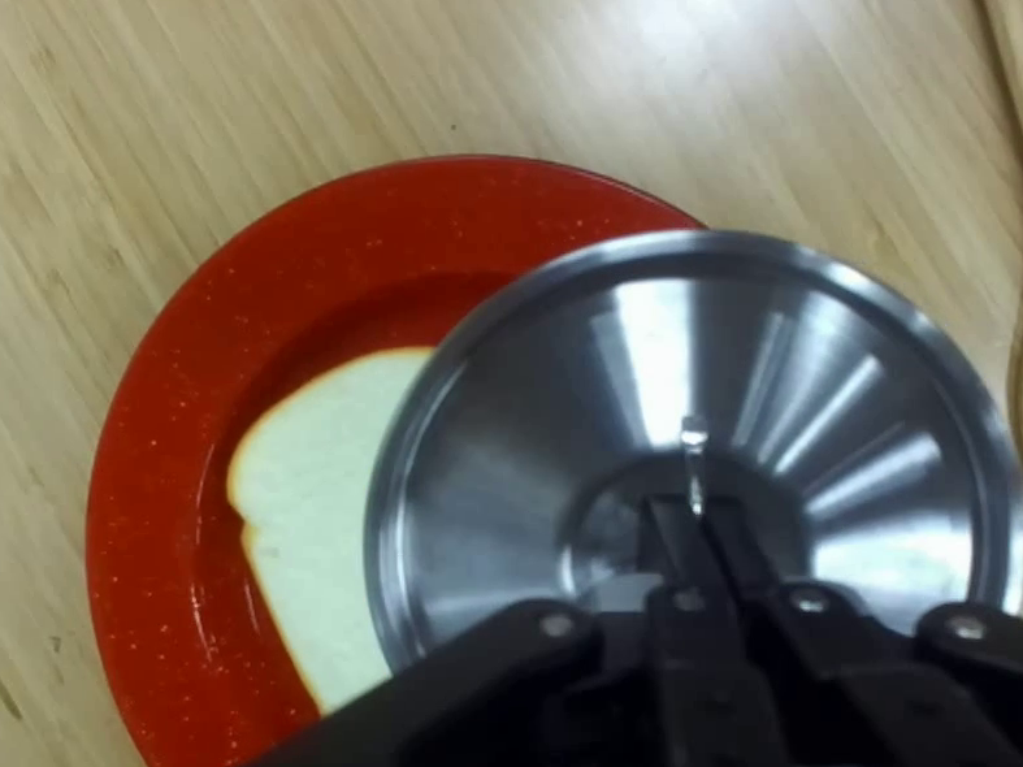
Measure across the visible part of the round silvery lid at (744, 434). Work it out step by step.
True span ≈ 11.2 cm
Edge pixels: (376, 463), (1000, 414)
Span in the image = √((1000 − 376)² + (463 − 414)²) = 626 px
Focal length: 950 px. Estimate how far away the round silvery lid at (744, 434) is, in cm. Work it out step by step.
Depth = focal length × true span ÷ span in the image = 950 × 11.2 ÷ 626 = 17.0 cm
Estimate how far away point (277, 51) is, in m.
0.325
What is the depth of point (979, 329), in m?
0.294
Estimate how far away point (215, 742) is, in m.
0.330
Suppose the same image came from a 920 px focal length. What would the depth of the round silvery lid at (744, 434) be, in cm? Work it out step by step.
Depth = focal length × true span ÷ span in the image = 920 × 11.2 ÷ 626 = 16.5 cm
